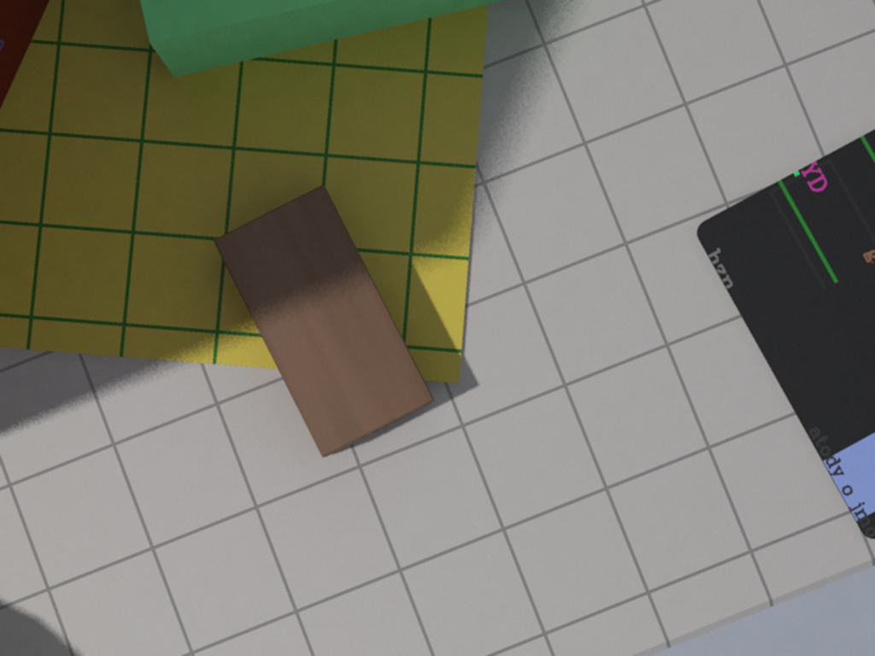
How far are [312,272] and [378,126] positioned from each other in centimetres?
4.2

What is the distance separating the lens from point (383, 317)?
1.072 feet

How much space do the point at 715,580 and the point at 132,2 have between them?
198 millimetres

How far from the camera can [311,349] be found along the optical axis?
12.85 inches

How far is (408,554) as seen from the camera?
33.8 centimetres

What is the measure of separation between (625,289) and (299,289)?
79mm

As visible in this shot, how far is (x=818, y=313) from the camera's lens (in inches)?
13.46

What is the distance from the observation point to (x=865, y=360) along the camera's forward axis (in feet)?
1.119

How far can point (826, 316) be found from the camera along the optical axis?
342mm

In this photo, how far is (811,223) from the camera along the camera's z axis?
1.127 ft

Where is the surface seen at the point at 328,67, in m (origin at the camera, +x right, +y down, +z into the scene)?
(-0.026, -0.063, 0.346)

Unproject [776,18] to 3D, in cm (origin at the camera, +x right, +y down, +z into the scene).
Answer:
(8.3, -7.6, 34.8)

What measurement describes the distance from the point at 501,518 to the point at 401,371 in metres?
0.044

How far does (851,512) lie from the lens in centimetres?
33.8

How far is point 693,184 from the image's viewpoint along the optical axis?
0.345 metres

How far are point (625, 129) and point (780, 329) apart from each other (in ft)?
0.200

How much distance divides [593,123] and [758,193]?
43mm

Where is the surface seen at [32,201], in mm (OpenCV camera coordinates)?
(-98, -31, 343)
